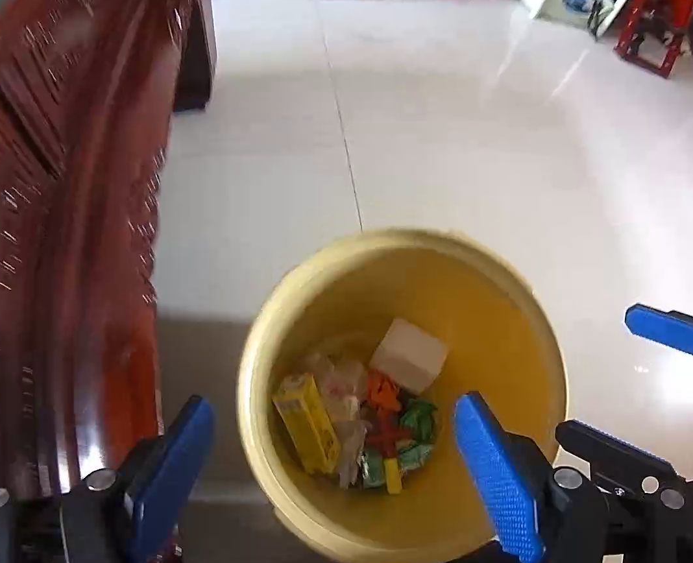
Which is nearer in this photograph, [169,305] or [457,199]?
[169,305]

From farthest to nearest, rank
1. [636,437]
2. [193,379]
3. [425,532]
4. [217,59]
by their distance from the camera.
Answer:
[217,59] → [636,437] → [193,379] → [425,532]

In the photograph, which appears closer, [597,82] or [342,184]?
[342,184]

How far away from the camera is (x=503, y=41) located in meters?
0.923

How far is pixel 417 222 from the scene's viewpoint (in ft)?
2.185

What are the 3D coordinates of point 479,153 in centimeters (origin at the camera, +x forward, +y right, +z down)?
(74.6, 26.7, -25.9)

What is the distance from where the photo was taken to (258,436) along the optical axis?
0.268m

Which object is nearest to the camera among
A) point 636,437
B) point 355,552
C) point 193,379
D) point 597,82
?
point 355,552

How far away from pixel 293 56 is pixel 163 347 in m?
0.654

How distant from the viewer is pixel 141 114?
11.47 inches

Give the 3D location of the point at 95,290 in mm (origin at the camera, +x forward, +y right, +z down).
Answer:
(213, -156, 5)

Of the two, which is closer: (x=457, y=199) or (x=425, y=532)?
(x=425, y=532)

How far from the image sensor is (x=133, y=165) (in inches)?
10.88

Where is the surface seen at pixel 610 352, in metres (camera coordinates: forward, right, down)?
(0.645, 0.515, 0.132)

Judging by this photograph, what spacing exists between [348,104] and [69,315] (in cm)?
68.2

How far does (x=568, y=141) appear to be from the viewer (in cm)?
81.8

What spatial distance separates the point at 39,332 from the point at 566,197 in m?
0.887

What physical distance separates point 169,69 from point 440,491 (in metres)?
0.558

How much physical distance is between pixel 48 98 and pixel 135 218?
120 mm

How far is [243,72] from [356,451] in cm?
73.7

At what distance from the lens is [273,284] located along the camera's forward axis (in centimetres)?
59.3

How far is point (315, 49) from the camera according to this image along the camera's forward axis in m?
0.787

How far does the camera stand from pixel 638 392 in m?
0.627
